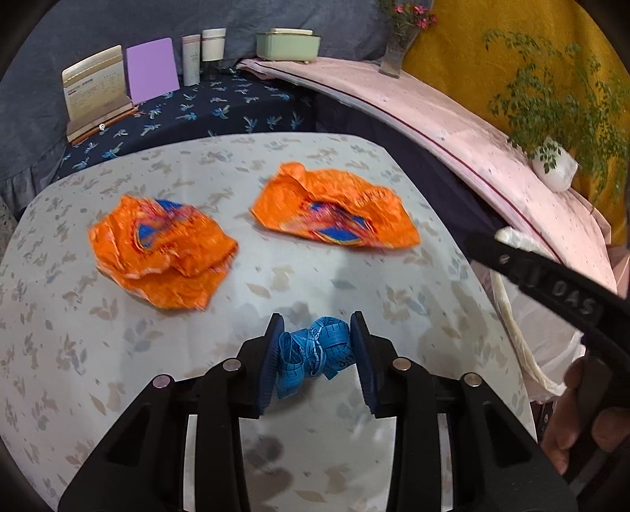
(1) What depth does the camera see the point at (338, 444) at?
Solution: 11.9 cm
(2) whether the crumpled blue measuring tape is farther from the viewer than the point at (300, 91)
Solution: No
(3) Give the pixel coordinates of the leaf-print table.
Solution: (118, 355)
